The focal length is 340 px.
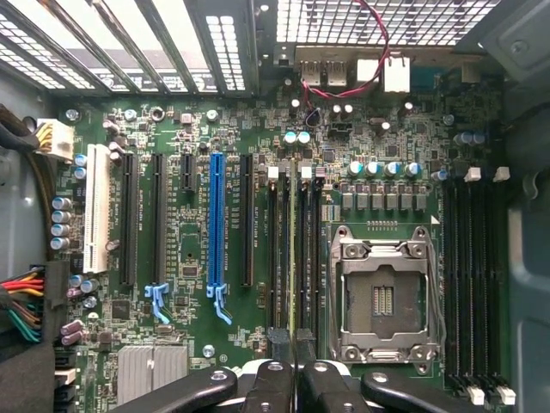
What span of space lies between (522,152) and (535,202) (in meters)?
0.035

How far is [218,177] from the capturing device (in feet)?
0.762

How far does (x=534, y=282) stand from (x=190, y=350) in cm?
23.7

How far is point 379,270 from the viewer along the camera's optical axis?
0.774ft

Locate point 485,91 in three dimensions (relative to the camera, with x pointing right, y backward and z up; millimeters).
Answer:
(157, -248, 88)

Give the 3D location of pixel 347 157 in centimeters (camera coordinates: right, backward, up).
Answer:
(5.3, -24.3, 3.8)

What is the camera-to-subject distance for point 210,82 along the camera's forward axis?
0.232 metres

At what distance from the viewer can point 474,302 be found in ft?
0.774

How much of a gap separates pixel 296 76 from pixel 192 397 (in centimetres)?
21.4

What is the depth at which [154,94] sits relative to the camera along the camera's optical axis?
0.240 metres

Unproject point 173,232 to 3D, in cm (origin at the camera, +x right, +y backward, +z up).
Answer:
(-7.1, -23.9, -1.6)

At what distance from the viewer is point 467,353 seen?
234mm

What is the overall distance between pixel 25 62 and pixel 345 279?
23.8 centimetres

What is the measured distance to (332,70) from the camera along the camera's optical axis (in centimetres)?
23.0

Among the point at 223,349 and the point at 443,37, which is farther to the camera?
the point at 223,349

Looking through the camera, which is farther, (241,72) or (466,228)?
(466,228)

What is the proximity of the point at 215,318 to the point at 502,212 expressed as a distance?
0.219 m

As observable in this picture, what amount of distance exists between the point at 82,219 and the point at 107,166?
0.042 m

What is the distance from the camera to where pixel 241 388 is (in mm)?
101

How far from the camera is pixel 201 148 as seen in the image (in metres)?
0.241
